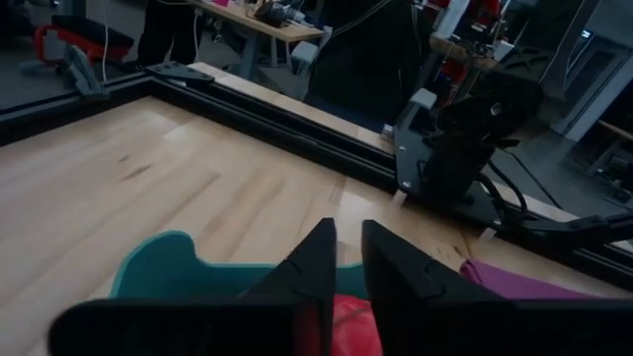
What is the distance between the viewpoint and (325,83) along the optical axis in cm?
164.3

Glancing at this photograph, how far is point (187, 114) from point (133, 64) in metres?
2.24

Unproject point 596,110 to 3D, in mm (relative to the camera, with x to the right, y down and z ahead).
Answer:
(3478, -883, 3958)

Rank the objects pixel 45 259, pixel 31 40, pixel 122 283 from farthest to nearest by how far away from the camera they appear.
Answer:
pixel 31 40
pixel 45 259
pixel 122 283

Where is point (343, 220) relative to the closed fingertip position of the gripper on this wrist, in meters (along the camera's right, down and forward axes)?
(0.013, 0.017, 0.185)

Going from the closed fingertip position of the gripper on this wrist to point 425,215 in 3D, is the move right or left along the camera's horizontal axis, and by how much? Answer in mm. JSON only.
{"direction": "right", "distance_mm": 109}

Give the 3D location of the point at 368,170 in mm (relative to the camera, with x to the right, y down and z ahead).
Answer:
(57, -12, 366)

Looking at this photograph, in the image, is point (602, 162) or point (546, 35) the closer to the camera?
point (546, 35)

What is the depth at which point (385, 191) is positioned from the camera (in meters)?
0.37

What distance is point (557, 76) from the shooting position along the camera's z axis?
0.926ft

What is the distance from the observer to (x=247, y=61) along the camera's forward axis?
189.1 centimetres

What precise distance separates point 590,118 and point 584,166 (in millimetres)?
652

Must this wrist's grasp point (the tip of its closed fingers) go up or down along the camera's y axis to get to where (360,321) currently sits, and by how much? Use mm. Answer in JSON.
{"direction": "down", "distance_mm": 46}

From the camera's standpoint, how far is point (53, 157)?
0.758 ft

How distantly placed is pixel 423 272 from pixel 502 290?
0.797ft

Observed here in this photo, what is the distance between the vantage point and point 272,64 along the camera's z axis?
219.5cm

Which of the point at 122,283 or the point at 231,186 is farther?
the point at 231,186

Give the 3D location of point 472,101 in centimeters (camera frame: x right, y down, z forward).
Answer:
(15.4, -8.0, 32.0)

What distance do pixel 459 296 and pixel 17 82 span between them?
2498mm

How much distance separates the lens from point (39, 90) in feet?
5.86

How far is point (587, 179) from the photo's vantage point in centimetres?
365.5

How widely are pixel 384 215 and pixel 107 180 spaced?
0.24m

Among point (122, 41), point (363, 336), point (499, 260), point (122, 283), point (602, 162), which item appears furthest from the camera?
point (602, 162)

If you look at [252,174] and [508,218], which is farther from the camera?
[508,218]

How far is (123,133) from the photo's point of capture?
286mm

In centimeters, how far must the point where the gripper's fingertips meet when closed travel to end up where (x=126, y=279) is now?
8.1

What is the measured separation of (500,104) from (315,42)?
145.3cm
